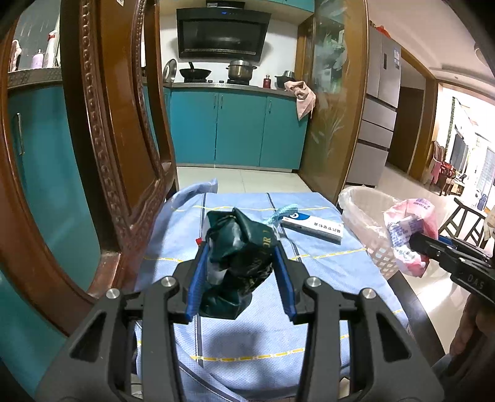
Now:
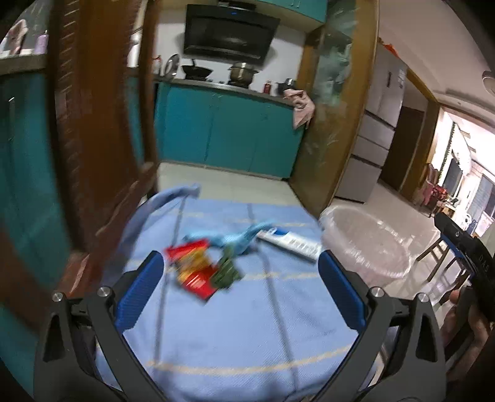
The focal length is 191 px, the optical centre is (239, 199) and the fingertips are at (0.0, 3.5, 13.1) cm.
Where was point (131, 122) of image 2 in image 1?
[149, 123]
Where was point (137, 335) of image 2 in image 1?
[177, 331]
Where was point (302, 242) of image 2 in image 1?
[324, 224]
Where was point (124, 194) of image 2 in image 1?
[150, 191]
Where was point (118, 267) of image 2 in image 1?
[150, 265]
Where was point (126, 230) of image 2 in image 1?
[154, 228]
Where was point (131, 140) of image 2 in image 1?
[151, 140]
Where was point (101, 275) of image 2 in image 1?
[136, 273]
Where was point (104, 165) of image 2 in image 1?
[128, 163]
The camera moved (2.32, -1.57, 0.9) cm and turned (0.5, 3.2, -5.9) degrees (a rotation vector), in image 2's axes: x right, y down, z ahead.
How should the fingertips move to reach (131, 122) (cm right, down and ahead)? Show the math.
Match in image 1: (149, 123)
Lens distortion: too large to triangulate
Depth by eye ≈ 24.2 cm
Right of the camera ≈ -16.6 cm
Down from the camera ≈ -11.8 cm
Offset = (right, down, depth) − fingertips = (-16.6, -11.8, 24.2) − (0.0, 3.5, 13.1) = (-16.6, -15.3, 11.1) cm
Between the fingers? no
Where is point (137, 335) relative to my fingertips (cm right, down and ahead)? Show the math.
Match in image 1: (177, 331)
Lens distortion: too large to triangulate
Depth by eye ≈ 15.5 cm
Right of the camera ≈ -11.9 cm
Down from the camera ≈ 16.0 cm
Offset = (right, down, depth) − fingertips = (-11.9, 16.0, 15.5) − (0.0, 3.5, 13.1) = (-11.9, 12.5, 2.4) cm
Between the fingers? no
